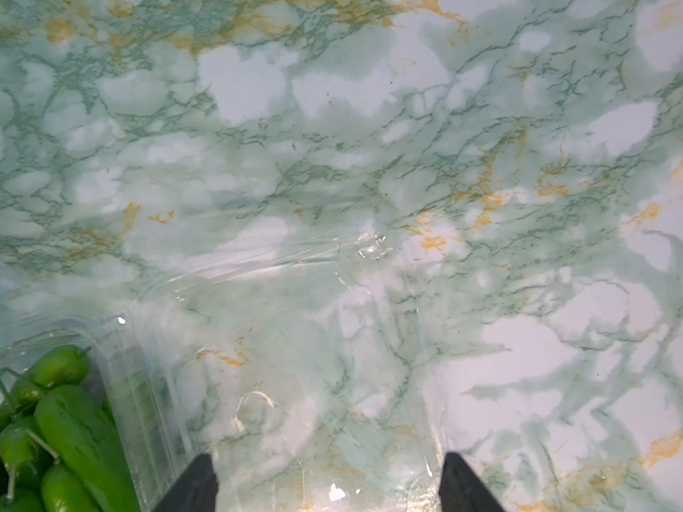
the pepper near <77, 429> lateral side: left
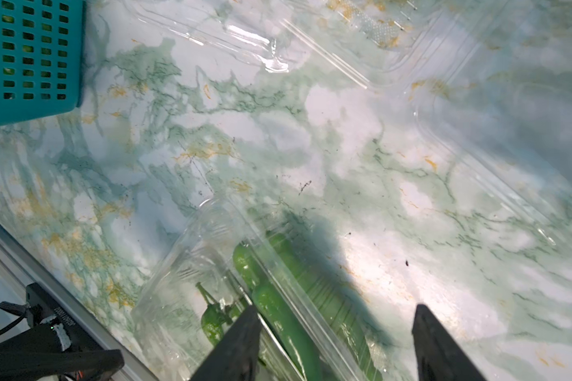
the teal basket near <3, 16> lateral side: left
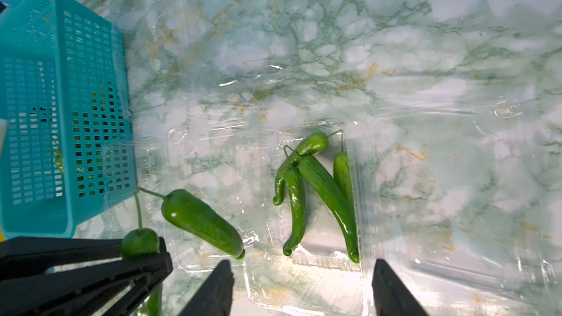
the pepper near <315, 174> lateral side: right
